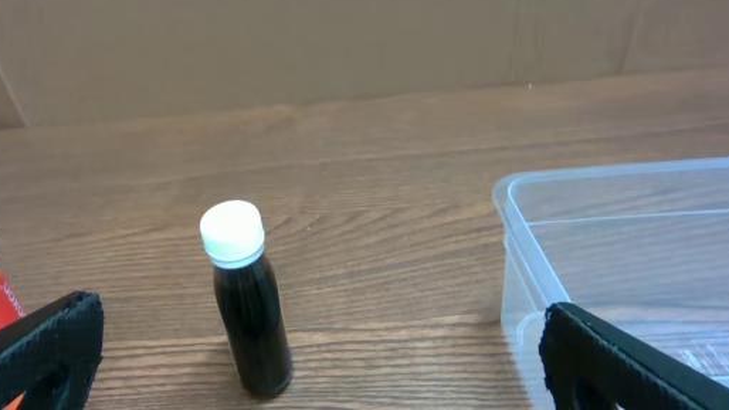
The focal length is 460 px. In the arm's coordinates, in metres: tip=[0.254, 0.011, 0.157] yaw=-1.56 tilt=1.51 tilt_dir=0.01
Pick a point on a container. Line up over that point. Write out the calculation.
Container: at (638, 240)
Spot straight below the gripper: below the image
Error right in the image ≈ 0.178 m
Error up in the image ≈ 0.142 m
Image right, in the arm's axes = (cos(yaw), sin(yaw)) = (cos(-1.56), sin(-1.56)) = (0.011, -1.000)
Image up, in the arm's axes = (-sin(yaw), cos(yaw)) = (1.000, 0.011)
Move = error right × image right + error up × image up = 0.178 × (0.011, -1.000) + 0.142 × (1.000, 0.011) = (0.144, -0.176) m
Target = tip + move = (0.254, 0.011) + (0.144, -0.176) = (0.398, -0.165) m
Distance to move = √(0.144² + (-0.176)²) = 0.227 m
Already lined up (within 0.02 m)? 0.227 ≥ 0.02, so no
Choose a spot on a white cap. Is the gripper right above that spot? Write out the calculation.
White cap: at (231, 231)
Spot straight below the gripper: below the image
Error right in the image ≈ -0.045 m
Error up in the image ≈ 0.100 m
Image right, in the arm's axes = (cos(yaw), sin(yaw)) = (cos(-1.56), sin(-1.56)) = (0.011, -1.000)
Image up, in the arm's axes = (-sin(yaw), cos(yaw)) = (1.000, 0.011)
Move = error right × image right + error up × image up = -0.045 × (0.011, -1.000) + 0.100 × (1.000, 0.011) = (0.100, 0.046) m
Target = tip + move = (0.254, 0.011) + (0.100, 0.046) = (0.354, 0.057) m
Distance to move = √(0.100² + 0.046²) = 0.110 m
Lined up (within 0.02 m)? 0.110 ≥ 0.02, so no
